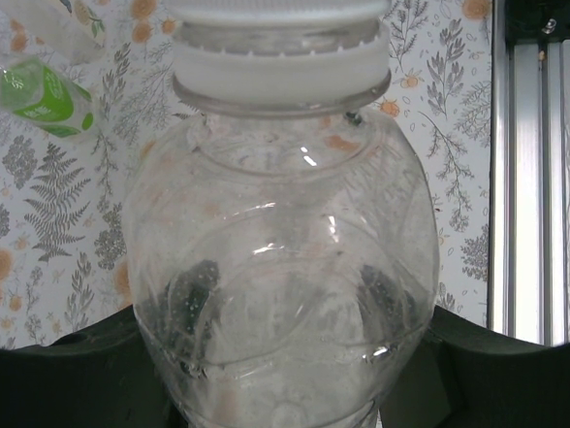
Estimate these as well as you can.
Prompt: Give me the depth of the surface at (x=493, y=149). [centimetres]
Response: about 37.4 cm

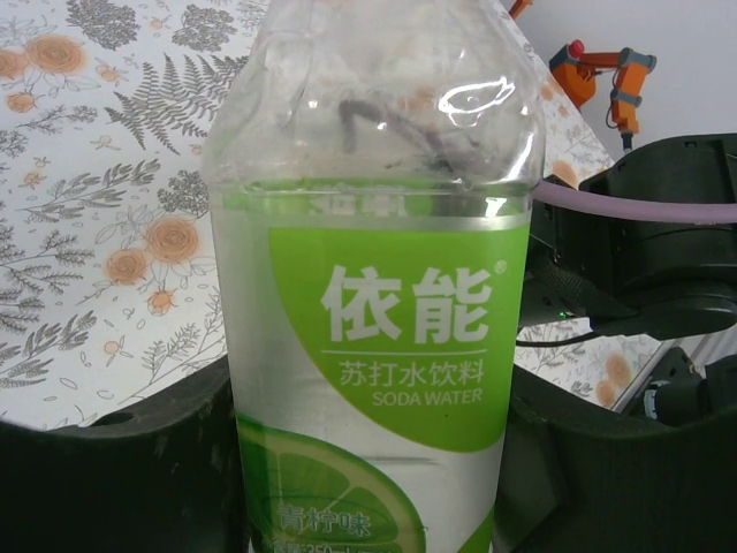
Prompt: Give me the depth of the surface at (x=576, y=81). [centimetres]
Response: about 73.6 cm

